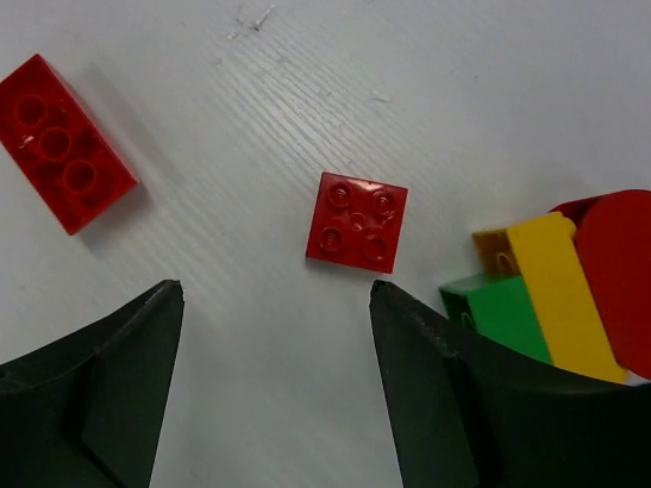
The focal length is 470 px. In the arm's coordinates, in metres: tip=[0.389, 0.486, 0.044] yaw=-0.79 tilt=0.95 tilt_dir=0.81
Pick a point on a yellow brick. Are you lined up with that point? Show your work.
Yellow brick: pixel (536, 248)
Where the gripper would land if lowered vertically: (279, 286)
Error right in the image ≈ 0.083 m
Error up in the image ≈ 0.013 m
Image right, in the arm's axes = (cos(yaw), sin(yaw)) = (cos(-0.79), sin(-0.79)) = (0.704, -0.710)
Image up, in the arm's axes = (-sin(yaw), cos(yaw)) = (0.710, 0.704)
Move = error right × image right + error up × image up = 0.083 × (0.704, -0.710) + 0.013 × (0.710, 0.704) = (0.068, -0.050) m
Target = tip + move = (0.389, 0.486) + (0.068, -0.050) = (0.457, 0.436) m
Length of the move = √(0.068² + (-0.050)²) = 0.084 m
Lined up (within 0.02 m)? 0.084 ≥ 0.02, so no
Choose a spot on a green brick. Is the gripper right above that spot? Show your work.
Green brick: pixel (488, 304)
Where the gripper would land if lowered vertically: (279, 286)
Error right in the image ≈ 0.069 m
Error up in the image ≈ -0.005 m
Image right, in the arm's axes = (cos(yaw), sin(yaw)) = (cos(-0.79), sin(-0.79)) = (0.704, -0.710)
Image up, in the arm's axes = (-sin(yaw), cos(yaw)) = (0.710, 0.704)
Move = error right × image right + error up × image up = 0.069 × (0.704, -0.710) + (-0.005) × (0.710, 0.704) = (0.045, -0.053) m
Target = tip + move = (0.389, 0.486) + (0.045, -0.053) = (0.434, 0.433) m
Length of the move = √(0.045² + (-0.053)²) = 0.070 m
Lined up (within 0.02 m)? 0.070 ≥ 0.02, so no
